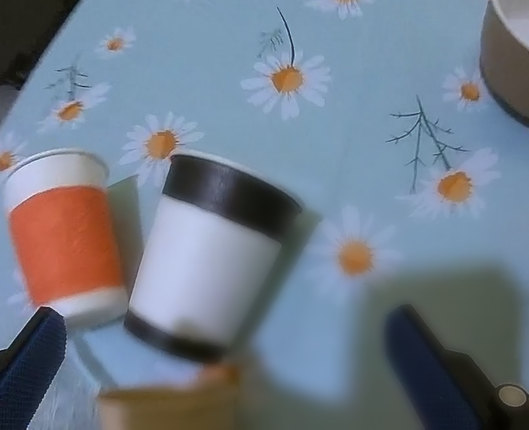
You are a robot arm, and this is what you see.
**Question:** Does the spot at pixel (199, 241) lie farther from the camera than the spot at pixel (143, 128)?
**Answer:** no

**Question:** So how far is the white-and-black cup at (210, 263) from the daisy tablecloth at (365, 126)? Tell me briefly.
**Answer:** Looks like 14.0 cm.

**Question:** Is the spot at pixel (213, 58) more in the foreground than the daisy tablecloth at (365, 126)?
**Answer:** no

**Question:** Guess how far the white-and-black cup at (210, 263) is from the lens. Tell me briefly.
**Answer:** Its depth is about 17.7 cm.

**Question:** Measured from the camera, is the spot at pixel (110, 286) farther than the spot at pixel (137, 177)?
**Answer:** no

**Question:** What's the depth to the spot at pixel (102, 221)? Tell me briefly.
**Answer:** Somewhere near 21.4 cm.

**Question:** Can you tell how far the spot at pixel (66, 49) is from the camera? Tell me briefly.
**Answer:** I'd estimate 33.5 cm.

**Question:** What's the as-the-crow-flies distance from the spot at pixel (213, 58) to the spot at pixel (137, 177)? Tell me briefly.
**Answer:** Straight line: 10.9 cm.

